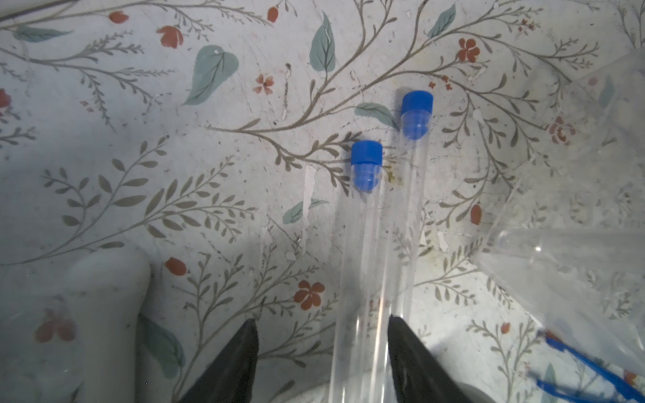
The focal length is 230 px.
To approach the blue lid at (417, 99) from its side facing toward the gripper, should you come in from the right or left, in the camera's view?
left
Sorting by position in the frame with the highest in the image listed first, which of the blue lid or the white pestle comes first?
the blue lid
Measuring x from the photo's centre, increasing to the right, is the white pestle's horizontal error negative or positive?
negative
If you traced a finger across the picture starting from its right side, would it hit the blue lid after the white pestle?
no
